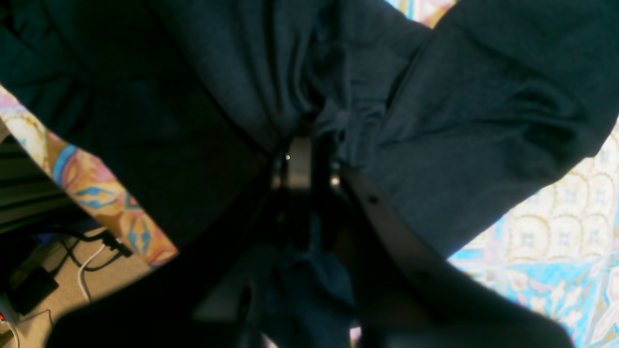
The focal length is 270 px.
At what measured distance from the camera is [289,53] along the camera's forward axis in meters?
0.135

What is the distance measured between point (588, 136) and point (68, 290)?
121.6 cm

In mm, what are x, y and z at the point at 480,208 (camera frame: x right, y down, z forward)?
(105, 21, 161)

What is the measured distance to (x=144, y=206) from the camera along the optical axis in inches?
5.60

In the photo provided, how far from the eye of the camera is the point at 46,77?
0.445 ft

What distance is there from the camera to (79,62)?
138 mm

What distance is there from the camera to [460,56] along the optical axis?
145mm

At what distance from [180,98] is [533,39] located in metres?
0.201

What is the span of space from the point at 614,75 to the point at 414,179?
0.138 m

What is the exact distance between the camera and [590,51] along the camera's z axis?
15.4 centimetres

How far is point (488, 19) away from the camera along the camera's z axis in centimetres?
15.3

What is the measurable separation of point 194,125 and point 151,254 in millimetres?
75

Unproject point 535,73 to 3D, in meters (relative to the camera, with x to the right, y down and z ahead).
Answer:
(0.128, -0.057, 0.148)

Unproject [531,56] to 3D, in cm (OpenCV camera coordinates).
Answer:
(12.5, -6.7, 14.8)

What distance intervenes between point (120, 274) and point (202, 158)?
0.944 meters

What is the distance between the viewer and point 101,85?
0.457ft

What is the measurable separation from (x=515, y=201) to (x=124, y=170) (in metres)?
0.228

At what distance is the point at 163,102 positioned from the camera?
14.0 cm
